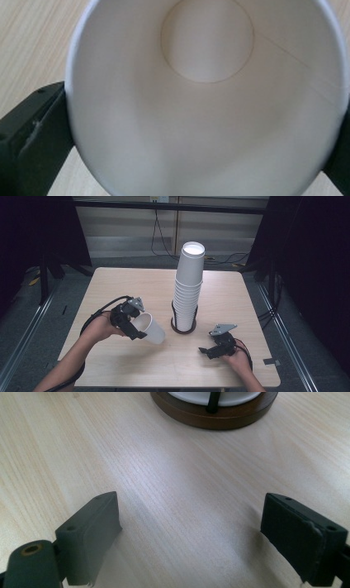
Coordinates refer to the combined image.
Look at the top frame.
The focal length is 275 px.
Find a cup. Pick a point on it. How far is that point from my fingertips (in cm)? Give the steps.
Where the fingertips would meet: at (182, 95), depth ≈ 11.4 cm
Cup: at (207, 82), depth ≈ 14.6 cm
Ahead = object depth − fingertip depth = 14.6 − 11.4 = 3.2 cm
Right of the fingertips ≈ 1.6 cm
Down from the fingertips ≈ -0.5 cm
Total distance = √(ahead² + right² + down²) = √(3.2² + 1.6² + (-0.5)²) = 3.6 cm
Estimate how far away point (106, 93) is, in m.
0.096
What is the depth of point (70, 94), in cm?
8.1
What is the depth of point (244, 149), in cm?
9.8
